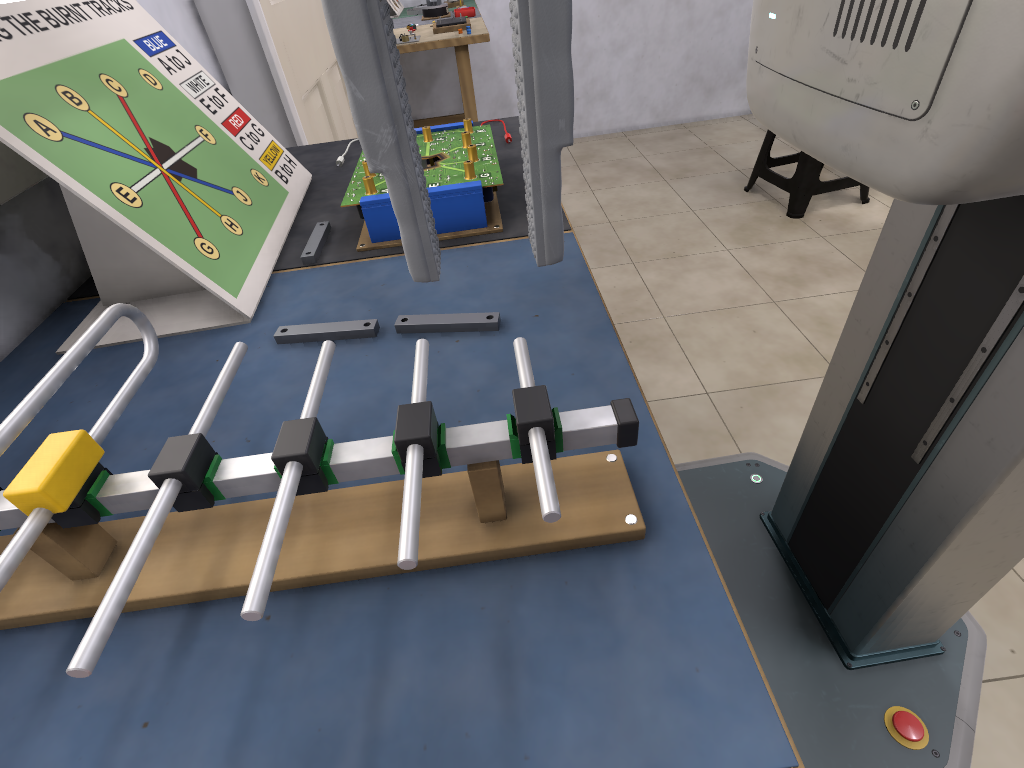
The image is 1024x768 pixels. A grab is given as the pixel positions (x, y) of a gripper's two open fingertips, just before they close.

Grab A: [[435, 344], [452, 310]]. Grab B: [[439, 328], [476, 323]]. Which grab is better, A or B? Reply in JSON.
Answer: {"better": "A", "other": "too_narrow"}

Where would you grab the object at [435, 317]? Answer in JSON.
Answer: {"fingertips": [[440, 311], [454, 341]]}

